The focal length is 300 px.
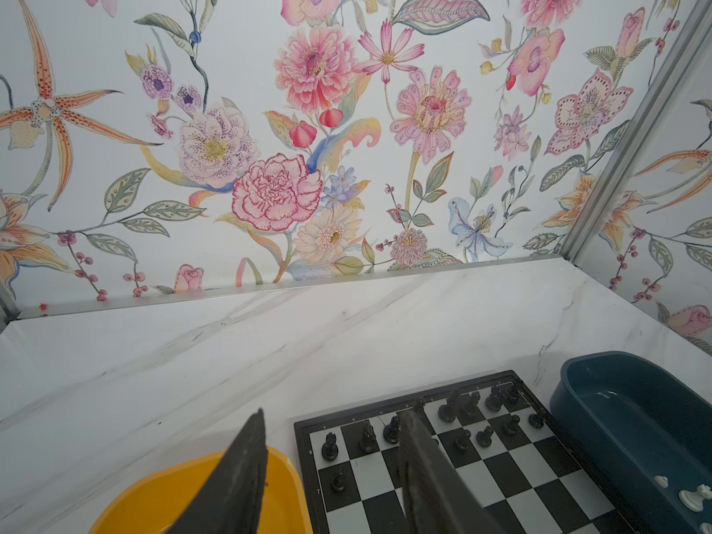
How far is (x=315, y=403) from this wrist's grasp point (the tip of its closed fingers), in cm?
31.9

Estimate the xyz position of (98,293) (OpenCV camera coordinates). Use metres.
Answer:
(-0.448, 0.043, 0.488)

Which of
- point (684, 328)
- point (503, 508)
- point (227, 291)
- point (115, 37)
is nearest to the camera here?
point (503, 508)

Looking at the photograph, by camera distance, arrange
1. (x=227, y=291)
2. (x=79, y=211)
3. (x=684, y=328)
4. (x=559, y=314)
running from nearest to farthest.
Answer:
(x=79, y=211), (x=227, y=291), (x=559, y=314), (x=684, y=328)

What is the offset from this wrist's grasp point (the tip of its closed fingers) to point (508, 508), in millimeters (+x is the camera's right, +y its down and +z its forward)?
(157, 173, 218)

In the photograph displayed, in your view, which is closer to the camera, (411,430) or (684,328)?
(411,430)

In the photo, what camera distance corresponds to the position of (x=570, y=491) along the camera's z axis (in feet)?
1.10

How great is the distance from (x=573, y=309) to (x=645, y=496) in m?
0.37

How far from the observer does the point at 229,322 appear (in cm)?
47.4

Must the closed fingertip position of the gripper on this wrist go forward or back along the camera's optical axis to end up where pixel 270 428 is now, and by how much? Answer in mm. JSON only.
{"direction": "forward", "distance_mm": 261}

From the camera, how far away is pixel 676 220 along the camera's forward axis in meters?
0.66

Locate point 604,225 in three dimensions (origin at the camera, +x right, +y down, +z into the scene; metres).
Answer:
(0.599, -0.096, 0.771)

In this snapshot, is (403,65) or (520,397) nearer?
(520,397)

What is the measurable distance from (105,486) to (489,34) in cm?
76.1

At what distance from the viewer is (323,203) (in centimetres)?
55.6

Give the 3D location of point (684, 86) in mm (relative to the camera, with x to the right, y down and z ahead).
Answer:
(631, -327, 620)

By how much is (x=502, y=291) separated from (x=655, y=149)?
0.43m

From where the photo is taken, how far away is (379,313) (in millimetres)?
541

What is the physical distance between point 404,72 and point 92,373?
61.3 centimetres

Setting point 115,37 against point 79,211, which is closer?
point 115,37

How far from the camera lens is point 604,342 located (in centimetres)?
55.9

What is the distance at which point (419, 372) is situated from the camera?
45.3 cm

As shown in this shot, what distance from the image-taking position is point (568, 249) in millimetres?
834

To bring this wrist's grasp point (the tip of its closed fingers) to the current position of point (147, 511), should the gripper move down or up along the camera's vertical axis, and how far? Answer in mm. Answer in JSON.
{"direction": "down", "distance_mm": 147}

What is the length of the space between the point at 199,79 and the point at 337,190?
0.27m

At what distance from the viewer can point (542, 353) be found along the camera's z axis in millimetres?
517

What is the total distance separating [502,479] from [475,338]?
0.721 ft
